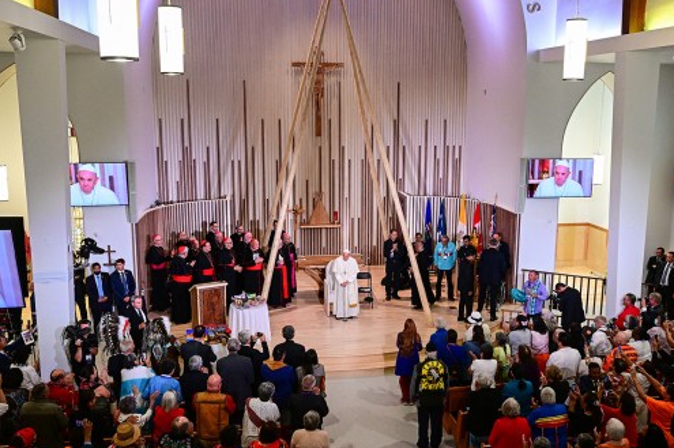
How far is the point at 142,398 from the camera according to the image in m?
6.45

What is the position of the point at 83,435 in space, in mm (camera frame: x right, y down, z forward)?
(-1910, 1596, 5525)

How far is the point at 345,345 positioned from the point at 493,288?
275cm

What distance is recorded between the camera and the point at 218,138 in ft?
48.8

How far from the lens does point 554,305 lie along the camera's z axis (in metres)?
11.3

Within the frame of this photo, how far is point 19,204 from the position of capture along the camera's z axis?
642 inches

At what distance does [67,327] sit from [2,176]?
685 cm

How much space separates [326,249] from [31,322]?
6.84 m

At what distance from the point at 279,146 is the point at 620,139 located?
7.53m

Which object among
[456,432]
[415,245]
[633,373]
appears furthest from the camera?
[415,245]

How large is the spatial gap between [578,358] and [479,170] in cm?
795

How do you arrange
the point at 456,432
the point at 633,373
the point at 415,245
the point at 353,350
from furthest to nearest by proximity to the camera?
the point at 415,245, the point at 353,350, the point at 456,432, the point at 633,373

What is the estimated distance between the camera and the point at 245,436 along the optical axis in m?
6.18

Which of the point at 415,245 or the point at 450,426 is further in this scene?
the point at 415,245

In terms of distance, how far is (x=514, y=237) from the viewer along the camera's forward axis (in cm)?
1261

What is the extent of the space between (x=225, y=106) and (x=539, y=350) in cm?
904

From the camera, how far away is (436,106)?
51.3 feet

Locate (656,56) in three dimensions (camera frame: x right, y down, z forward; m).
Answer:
(4.44, -2.32, 9.73)

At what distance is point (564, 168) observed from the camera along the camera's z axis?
12.2m

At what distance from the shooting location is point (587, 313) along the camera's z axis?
1273cm

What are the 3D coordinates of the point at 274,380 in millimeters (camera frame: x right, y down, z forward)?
(-601, 1512, 6960)

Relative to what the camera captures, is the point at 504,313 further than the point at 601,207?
No

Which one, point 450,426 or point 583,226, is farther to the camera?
point 583,226
